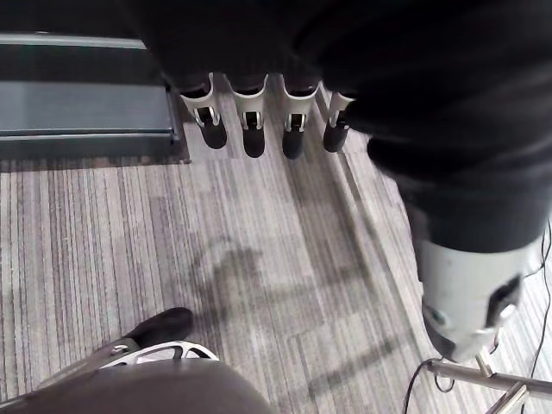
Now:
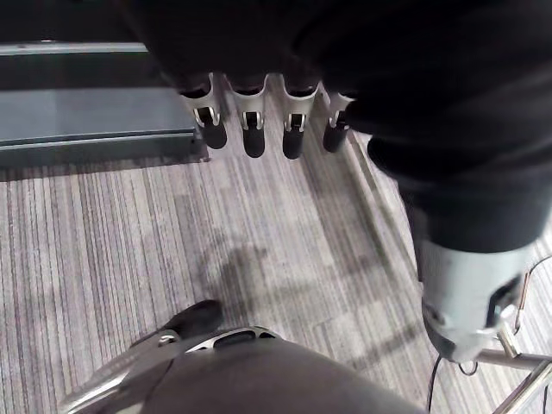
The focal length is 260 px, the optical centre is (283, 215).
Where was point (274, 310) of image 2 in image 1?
[248, 319]
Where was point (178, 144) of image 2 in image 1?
[155, 144]
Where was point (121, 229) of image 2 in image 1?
[89, 230]
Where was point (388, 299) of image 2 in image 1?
[366, 312]
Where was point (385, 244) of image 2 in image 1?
[367, 256]
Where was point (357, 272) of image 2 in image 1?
[336, 283]
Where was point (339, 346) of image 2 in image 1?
[313, 359]
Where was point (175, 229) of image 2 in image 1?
[148, 232]
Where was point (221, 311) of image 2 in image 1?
[191, 320]
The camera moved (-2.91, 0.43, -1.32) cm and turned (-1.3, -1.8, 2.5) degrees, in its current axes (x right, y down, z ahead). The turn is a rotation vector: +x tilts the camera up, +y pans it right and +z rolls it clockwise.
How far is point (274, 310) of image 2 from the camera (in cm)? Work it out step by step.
In image 1: (248, 319)
Lens distortion: small
With the camera's turn undone = (248, 319) rotated by (1.3, 1.8, -2.5) degrees = (261, 313)
Disparity in x = 261 - 274 = -13 px
Pixels from centre = 261 - 283 = -22 px
Depth = (focal length × move right - pixels from centre × move ahead) / disparity = (260 × (-2.91) - (-22) × (-1.32)) / (-13) = (-756.6 - 29.04) / (-13) = -785.64 / (-13) = 60.4 cm
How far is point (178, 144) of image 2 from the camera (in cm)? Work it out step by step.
In image 1: (155, 144)
Lens distortion: small
With the camera's turn undone = (155, 144) rotated by (1.3, 1.8, -2.5) degrees = (161, 144)
Disparity in x = 161 - 178 = -17 px
Pixels from centre = 161 - 283 = -122 px
Depth = (focal length × move right - pixels from centre × move ahead) / disparity = (260 × (-2.91) - (-122) × (-1.32)) / (-17) = (-756.6 - 161.04) / (-17) = -917.64 / (-17) = 54.0 cm
